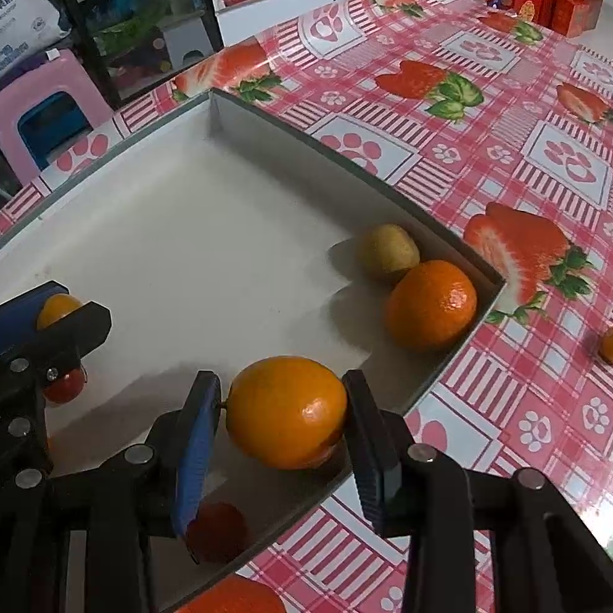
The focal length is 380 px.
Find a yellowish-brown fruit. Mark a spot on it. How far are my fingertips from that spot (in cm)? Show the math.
Where the fingertips would meet: at (281, 391), depth ≈ 12.9 cm
Yellowish-brown fruit: at (388, 251), depth ≈ 16.2 cm
Forward = object depth − fingertip depth = 16.2 − 12.9 = 3.3 cm
Right of the fingertips ≈ 4.8 cm
Down from the fingertips ≈ -5.2 cm
Straight-line distance = √(forward² + right² + down²) = √(3.3² + 4.8² + (-5.2)²) = 7.8 cm
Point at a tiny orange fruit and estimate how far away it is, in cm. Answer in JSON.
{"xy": [56, 306], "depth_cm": 13.7}
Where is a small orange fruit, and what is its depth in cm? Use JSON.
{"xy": [433, 303], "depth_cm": 13.4}
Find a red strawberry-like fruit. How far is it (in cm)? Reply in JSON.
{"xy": [419, 78], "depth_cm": 27.0}
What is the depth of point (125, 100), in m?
1.223
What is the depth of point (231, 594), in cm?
11.9
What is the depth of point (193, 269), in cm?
19.4
